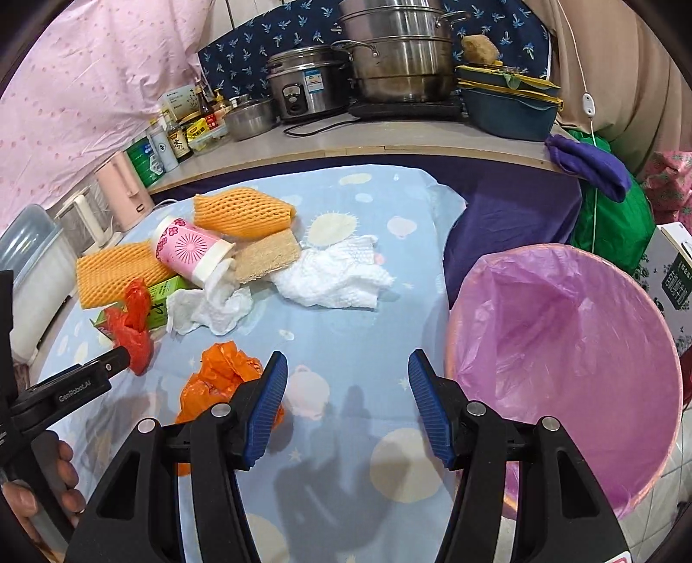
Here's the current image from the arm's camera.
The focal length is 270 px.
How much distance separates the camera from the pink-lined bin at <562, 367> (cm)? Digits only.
23.3
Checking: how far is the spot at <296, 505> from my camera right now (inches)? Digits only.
5.0
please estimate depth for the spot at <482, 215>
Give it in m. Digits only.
0.533
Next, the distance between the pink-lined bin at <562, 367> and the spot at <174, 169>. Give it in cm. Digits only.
118.4
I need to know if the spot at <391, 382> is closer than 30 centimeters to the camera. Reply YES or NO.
YES.
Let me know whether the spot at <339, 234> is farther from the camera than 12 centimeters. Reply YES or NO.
YES.
